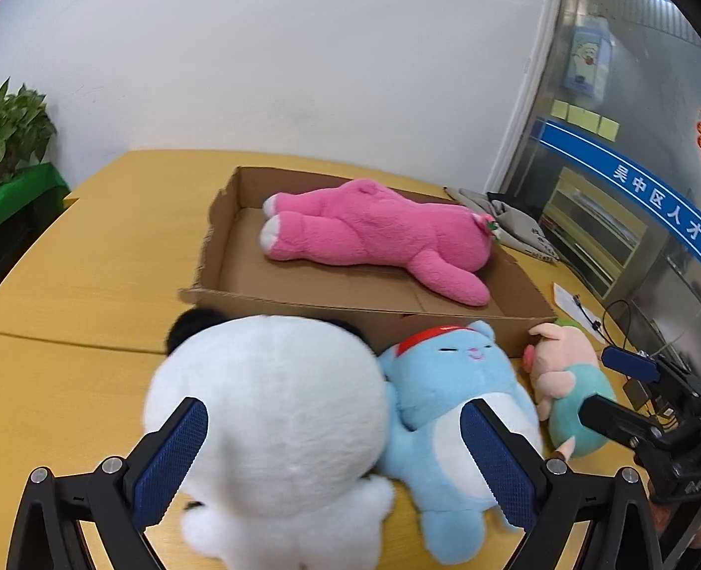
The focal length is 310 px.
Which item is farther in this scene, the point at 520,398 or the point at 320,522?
the point at 520,398

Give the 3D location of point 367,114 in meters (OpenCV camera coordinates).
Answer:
(0.062, -0.564, 0.888)

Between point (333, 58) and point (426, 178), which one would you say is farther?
point (426, 178)

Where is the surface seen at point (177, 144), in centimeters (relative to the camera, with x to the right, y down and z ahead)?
(-55.8, -47.6, 80.4)

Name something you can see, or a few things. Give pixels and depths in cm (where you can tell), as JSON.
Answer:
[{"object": "pink plush", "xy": [374, 237], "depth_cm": 40.6}, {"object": "shallow cardboard box", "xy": [339, 301]}, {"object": "pink-and-teal plush", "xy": [572, 391], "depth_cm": 24.8}, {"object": "white plush", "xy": [274, 416], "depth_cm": 12.9}, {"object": "blue plush", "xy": [448, 416], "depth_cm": 19.7}, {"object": "grey cloth", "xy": [513, 222], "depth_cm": 78.1}]

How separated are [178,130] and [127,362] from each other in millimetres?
863

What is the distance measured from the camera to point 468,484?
160 millimetres

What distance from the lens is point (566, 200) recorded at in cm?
88.8

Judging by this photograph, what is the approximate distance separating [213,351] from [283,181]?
1.384ft

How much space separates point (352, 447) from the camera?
14.1 cm

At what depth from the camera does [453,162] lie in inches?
41.33

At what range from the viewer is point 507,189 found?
44.19 inches

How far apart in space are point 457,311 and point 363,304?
0.149 meters

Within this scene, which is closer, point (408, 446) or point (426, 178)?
point (408, 446)

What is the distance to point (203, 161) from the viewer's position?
74.1 centimetres

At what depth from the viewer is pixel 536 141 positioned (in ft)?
3.185

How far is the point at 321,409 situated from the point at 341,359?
3.4cm

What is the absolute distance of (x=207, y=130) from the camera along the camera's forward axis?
2.647 ft
